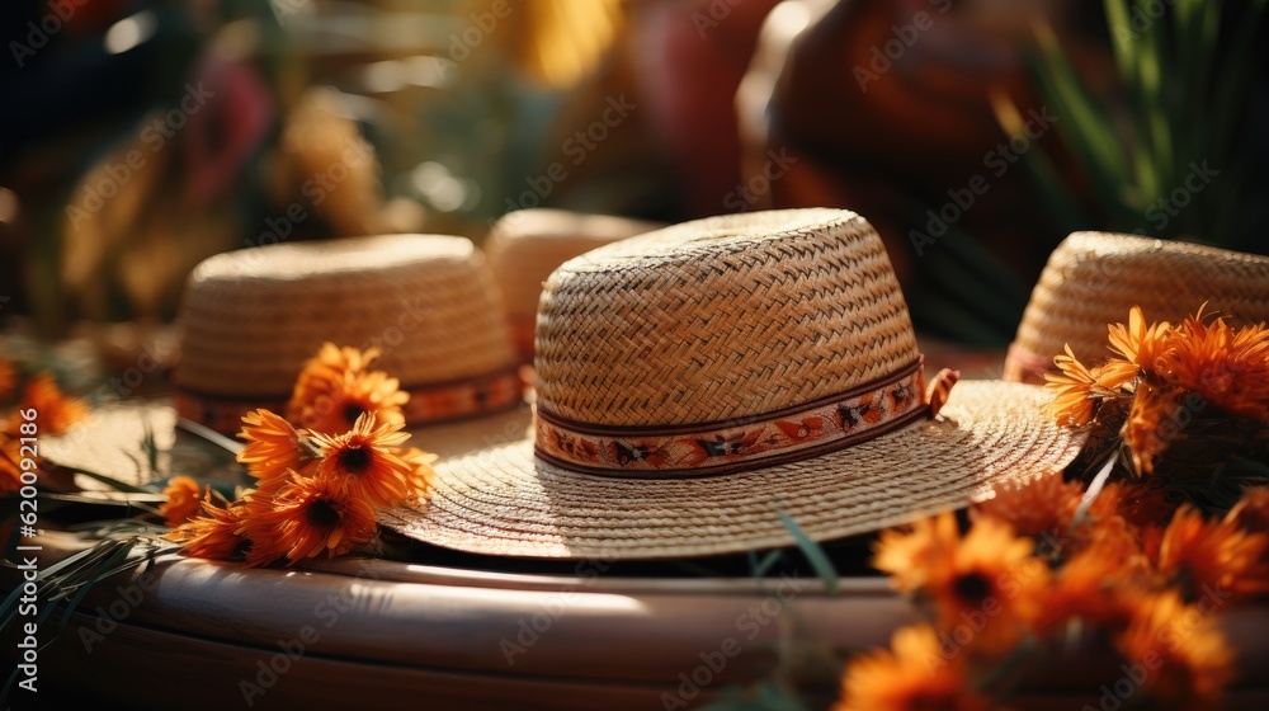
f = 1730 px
The straw hat @ (731, 403) is at a depth of 83.6 centimeters.
The distance between the lens and the hat crown @ (721, 319) is 83.4 centimeters.
Looking through the camera, the decorative ribbon on hat @ (740, 432) is about 84.0 centimeters away.
Between the orange flower @ (970, 577) and the hat brim @ (750, 498), the one more in the foreground is the orange flower.
